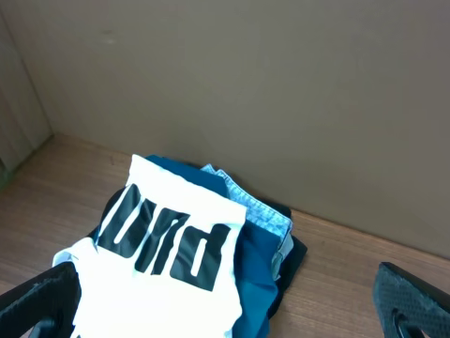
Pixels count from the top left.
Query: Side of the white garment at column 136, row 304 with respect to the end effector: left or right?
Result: left
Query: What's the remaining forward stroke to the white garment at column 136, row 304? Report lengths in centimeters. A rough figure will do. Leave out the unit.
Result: 15
